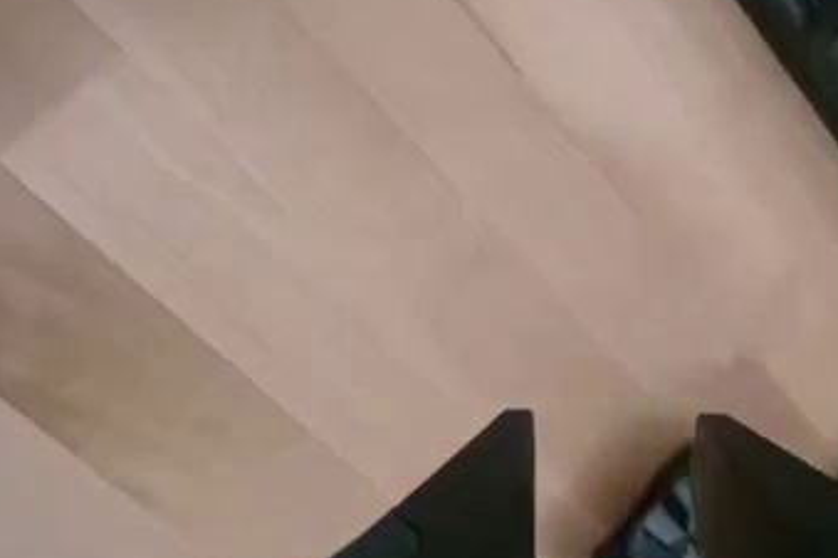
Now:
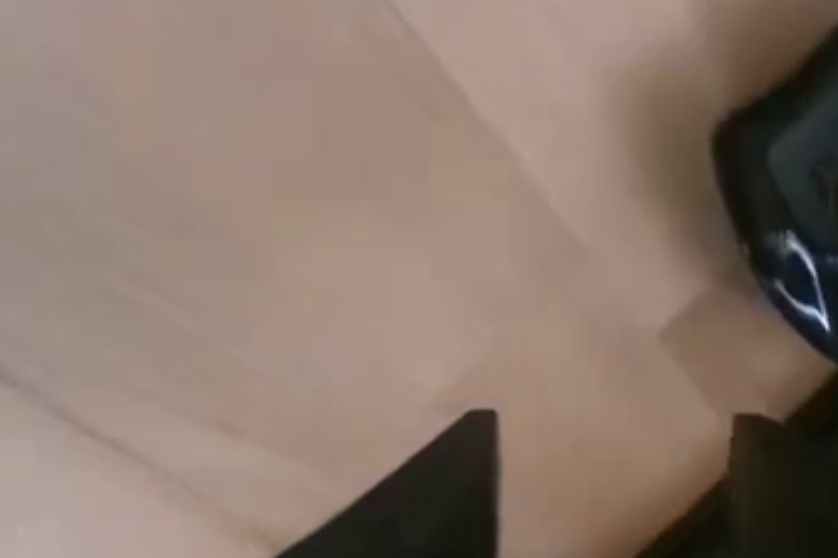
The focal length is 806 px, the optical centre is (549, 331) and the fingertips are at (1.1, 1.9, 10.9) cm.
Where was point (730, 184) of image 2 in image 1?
out of view
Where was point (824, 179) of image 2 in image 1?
[669, 548]
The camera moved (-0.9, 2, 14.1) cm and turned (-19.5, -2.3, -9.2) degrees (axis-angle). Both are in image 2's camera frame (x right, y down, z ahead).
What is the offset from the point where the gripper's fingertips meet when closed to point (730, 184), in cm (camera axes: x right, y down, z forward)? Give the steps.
Same point in image 1: out of view, so can't triangulate
Depth by eye ≈ 16.4 cm
Right of the camera = (x − centre x) × depth / focal length = (730 − 549) × 16.4 / 806 = 3.7 cm
Down from the camera = (y − centre y) × depth / focal length = (184 − 331) × 16.4 / 806 = -3.0 cm
From the fingertips = (right, down, depth) − fingertips = (3.7, -3.0, 16.4) − (1.1, 1.9, 10.9) = (2.6, -4.9, 5.5) cm
Between the fingers? no
